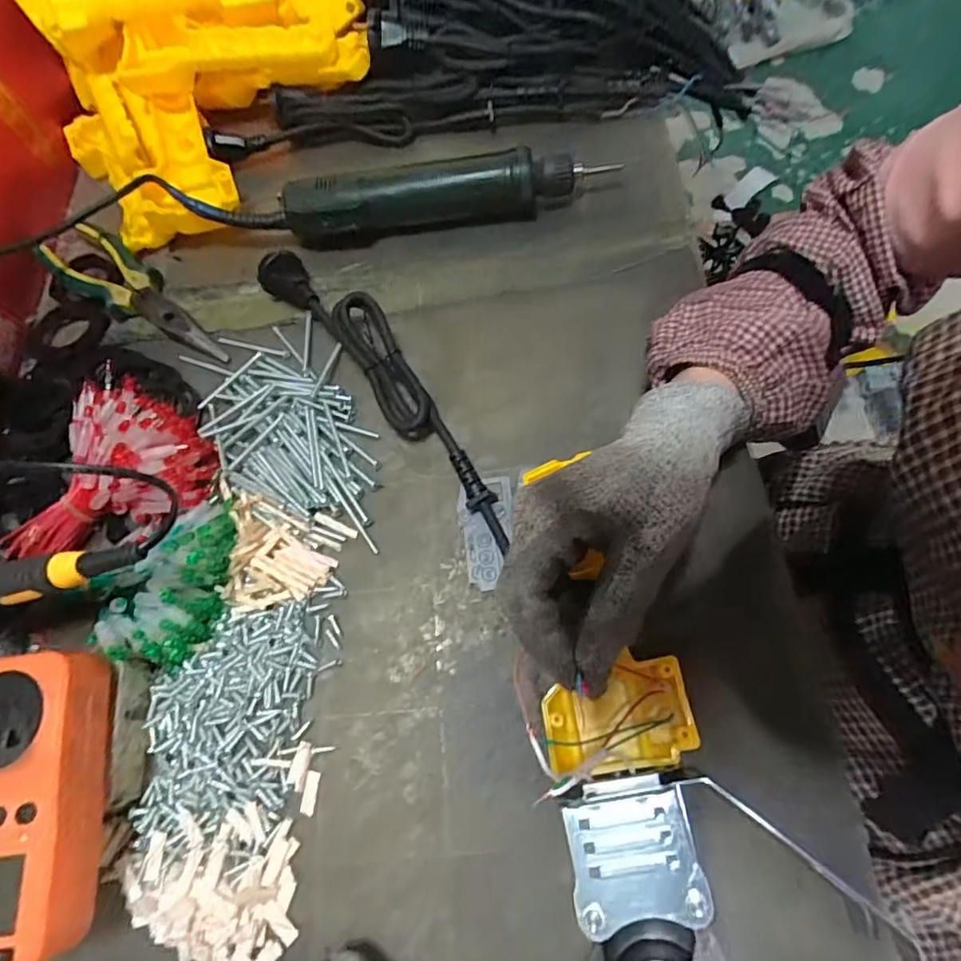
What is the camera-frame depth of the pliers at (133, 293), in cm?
41.4
